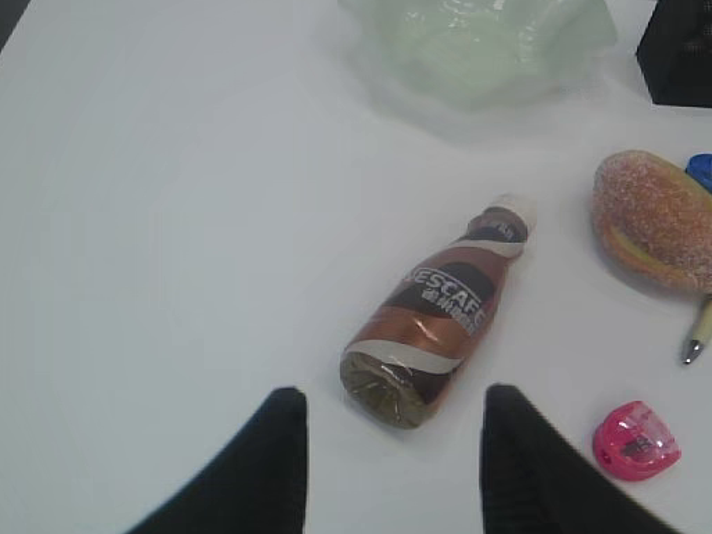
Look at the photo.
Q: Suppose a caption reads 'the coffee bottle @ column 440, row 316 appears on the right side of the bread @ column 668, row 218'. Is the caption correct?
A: no
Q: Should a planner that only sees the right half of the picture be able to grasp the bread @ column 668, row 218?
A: yes
